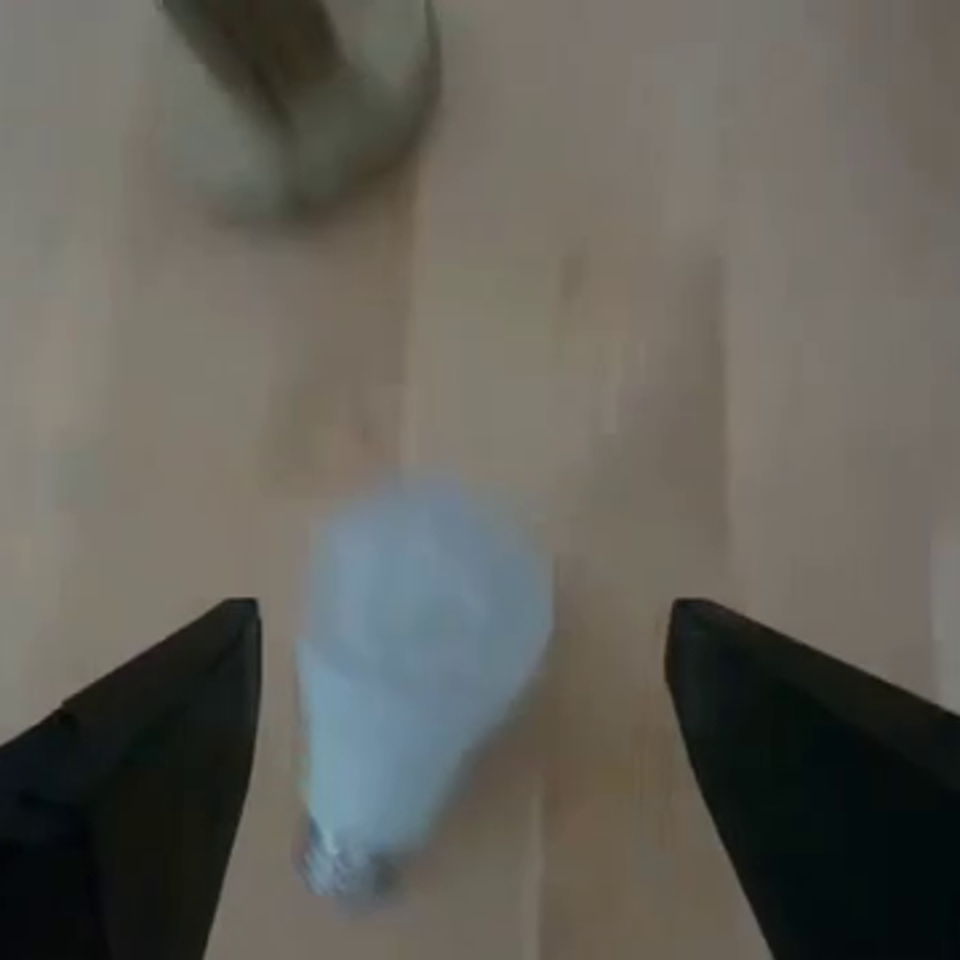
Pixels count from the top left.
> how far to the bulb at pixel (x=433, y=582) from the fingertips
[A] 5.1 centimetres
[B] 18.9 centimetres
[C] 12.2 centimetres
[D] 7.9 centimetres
D
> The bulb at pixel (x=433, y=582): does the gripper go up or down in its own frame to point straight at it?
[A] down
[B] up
A
